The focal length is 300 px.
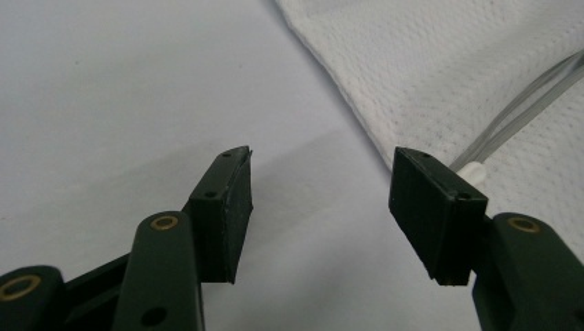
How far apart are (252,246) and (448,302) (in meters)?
0.087

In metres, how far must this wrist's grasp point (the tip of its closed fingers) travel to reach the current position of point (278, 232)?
0.032

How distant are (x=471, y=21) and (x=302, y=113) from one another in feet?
0.431

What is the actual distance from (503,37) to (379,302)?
7.00 inches

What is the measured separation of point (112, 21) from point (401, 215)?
0.499 feet

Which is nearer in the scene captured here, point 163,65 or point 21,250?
point 21,250

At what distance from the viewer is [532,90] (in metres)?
0.173

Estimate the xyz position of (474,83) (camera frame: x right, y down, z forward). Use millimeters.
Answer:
(97, -44, 159)

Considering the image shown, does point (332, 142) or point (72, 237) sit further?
point (332, 142)

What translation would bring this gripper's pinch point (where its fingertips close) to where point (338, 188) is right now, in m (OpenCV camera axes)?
(0.011, 0.008, 0.023)

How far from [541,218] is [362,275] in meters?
0.102

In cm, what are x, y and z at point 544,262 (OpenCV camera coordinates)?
(4.8, 1.8, 5.6)

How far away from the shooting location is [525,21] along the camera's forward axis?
19.3 centimetres

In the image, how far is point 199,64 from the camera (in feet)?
0.461

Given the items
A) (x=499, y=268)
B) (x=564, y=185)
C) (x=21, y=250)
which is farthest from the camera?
(x=564, y=185)

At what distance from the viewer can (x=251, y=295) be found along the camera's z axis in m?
0.114

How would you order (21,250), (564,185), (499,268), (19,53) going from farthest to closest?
1. (564,185)
2. (19,53)
3. (21,250)
4. (499,268)

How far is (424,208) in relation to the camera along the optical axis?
0.081 m

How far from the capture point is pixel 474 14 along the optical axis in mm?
187

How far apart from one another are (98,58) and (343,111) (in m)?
0.115

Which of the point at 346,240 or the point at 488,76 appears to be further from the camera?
the point at 488,76

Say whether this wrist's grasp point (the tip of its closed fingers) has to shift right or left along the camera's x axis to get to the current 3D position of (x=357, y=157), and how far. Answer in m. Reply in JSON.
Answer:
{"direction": "right", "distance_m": 0.021}

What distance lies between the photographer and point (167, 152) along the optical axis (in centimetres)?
12.5

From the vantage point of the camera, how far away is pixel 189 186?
0.123 m

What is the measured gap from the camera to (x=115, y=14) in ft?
0.461

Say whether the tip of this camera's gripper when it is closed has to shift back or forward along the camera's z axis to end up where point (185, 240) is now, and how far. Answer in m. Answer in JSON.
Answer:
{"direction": "back", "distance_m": 0.050}

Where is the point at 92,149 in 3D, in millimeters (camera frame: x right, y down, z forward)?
(-81, -7, 120)
